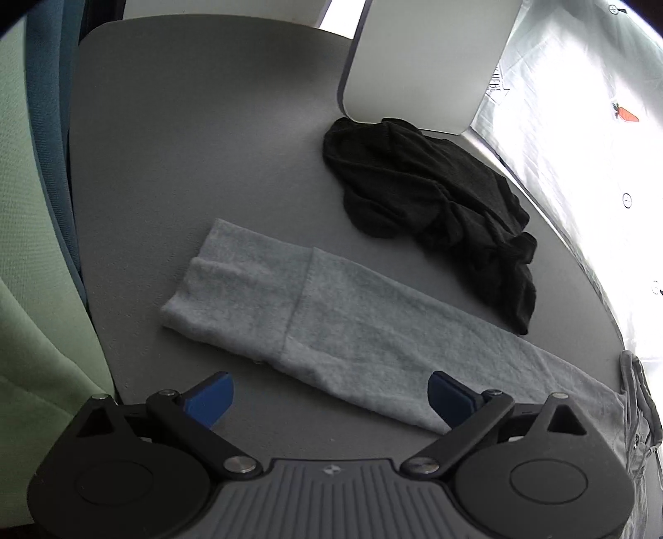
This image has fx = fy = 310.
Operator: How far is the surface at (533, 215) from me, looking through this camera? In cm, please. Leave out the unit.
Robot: 49.9
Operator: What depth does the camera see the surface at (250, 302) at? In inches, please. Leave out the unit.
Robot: 7.4
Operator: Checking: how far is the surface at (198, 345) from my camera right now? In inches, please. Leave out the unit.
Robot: 6.5
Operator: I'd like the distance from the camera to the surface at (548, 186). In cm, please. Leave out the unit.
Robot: 50.5
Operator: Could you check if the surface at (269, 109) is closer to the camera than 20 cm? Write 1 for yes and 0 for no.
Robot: 0
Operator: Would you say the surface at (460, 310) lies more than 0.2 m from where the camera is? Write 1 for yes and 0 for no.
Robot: 1
